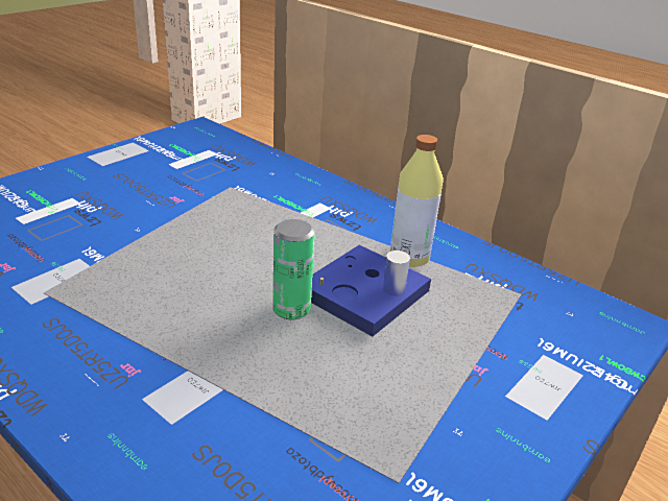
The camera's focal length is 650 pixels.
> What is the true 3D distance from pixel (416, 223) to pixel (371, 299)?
approximately 15.0 centimeters
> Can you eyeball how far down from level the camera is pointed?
approximately 33°
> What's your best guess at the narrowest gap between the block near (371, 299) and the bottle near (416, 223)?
approximately 2.9 centimeters
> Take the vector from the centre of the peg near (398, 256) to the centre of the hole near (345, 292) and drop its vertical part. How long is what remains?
approximately 7.2 centimeters
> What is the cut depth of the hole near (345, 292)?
approximately 0.5 centimeters
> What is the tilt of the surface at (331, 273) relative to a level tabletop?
approximately 0°
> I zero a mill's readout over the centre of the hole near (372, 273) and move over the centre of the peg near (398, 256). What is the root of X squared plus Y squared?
approximately 4.7 centimeters
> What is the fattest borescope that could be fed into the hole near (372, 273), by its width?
approximately 2.2 centimeters
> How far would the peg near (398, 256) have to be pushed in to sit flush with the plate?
approximately 5.5 centimeters
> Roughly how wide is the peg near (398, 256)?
approximately 3.2 centimeters
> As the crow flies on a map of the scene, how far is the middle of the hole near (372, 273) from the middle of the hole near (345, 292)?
approximately 6.5 centimeters
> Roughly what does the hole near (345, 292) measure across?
approximately 3.7 centimeters
